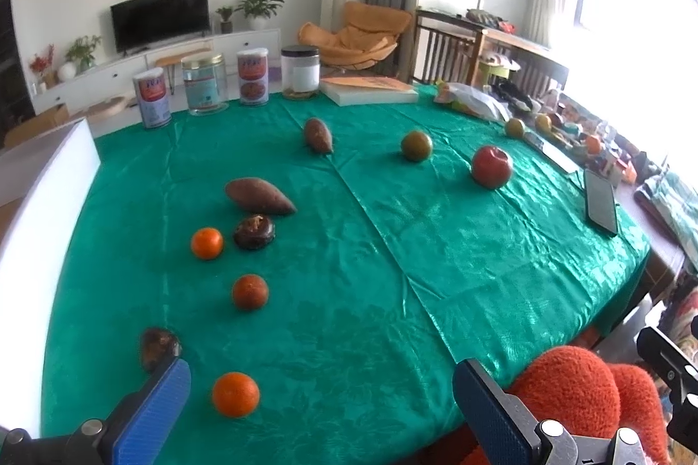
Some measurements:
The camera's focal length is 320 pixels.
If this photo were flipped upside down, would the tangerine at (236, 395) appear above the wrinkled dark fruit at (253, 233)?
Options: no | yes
yes
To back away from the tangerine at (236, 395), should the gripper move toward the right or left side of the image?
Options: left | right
right
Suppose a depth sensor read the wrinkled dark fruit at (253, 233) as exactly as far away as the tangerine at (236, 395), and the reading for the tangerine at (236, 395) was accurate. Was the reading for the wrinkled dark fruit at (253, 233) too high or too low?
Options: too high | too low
too low
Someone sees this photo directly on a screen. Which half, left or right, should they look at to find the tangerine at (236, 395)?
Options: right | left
left
